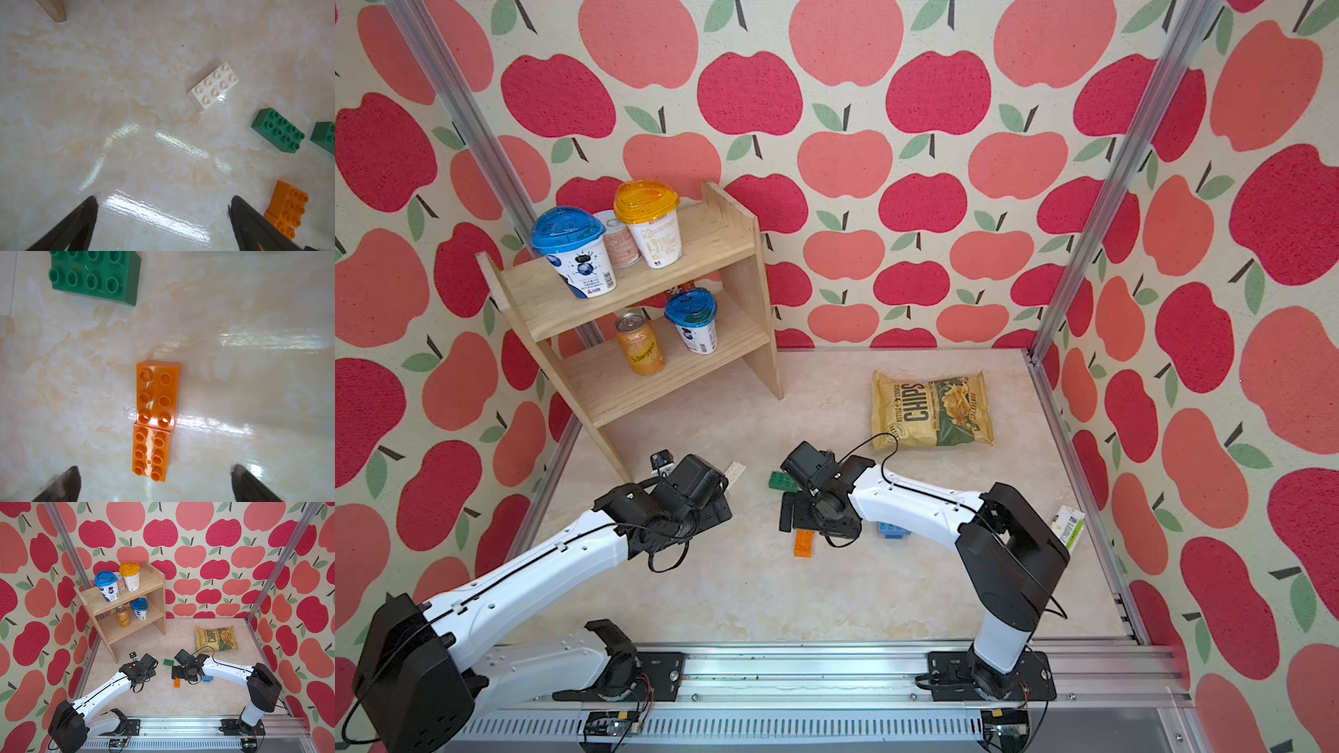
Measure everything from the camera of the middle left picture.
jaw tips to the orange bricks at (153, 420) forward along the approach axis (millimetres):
37
